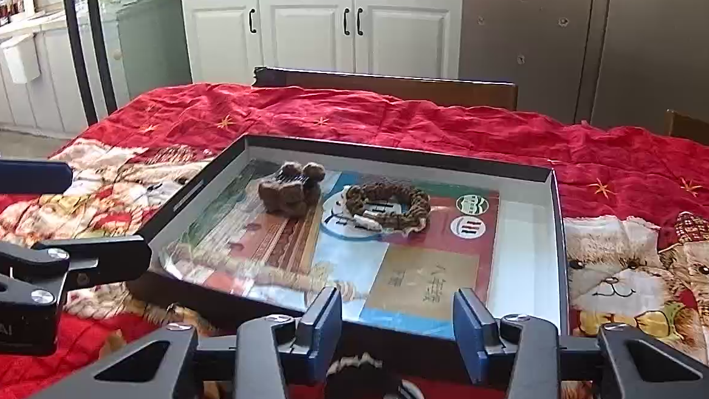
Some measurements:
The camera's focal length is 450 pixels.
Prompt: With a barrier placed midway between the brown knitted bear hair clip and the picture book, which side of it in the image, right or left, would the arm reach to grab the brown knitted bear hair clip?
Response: Left

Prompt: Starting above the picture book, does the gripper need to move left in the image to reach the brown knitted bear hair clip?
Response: Yes

